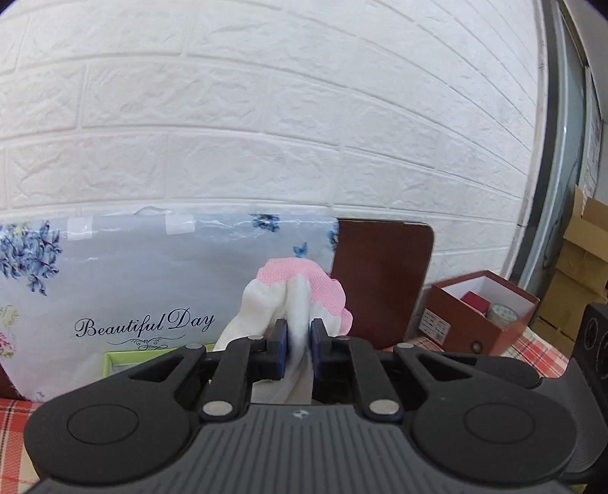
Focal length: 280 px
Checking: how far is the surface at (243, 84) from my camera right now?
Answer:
24.9cm.
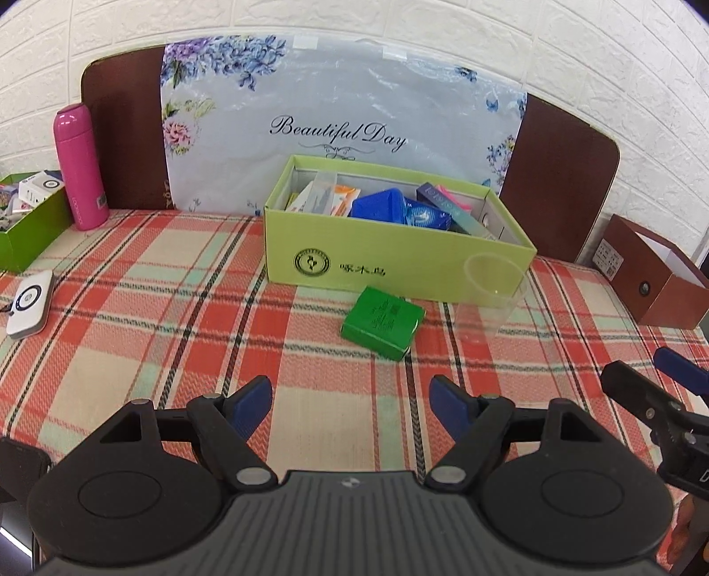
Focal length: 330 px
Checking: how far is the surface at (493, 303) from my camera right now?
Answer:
26.6cm.
